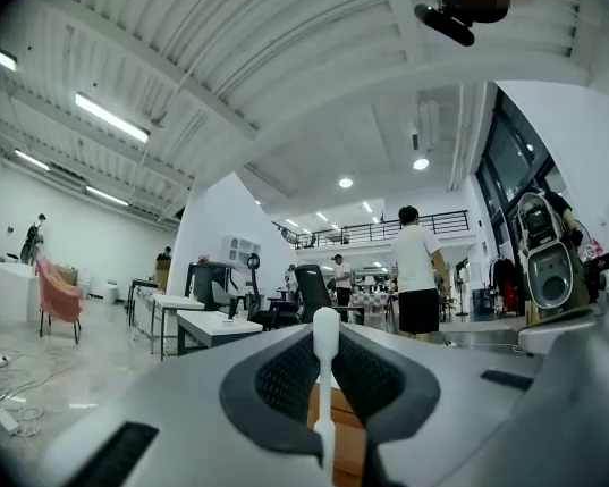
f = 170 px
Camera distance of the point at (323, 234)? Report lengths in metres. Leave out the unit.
8.636
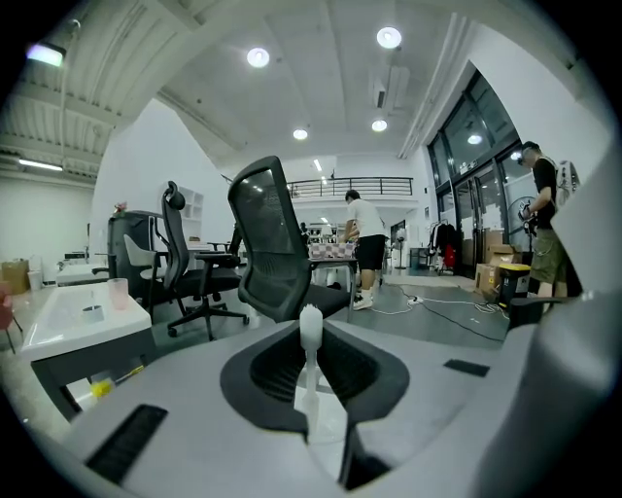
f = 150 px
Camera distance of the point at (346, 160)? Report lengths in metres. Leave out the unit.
6.020
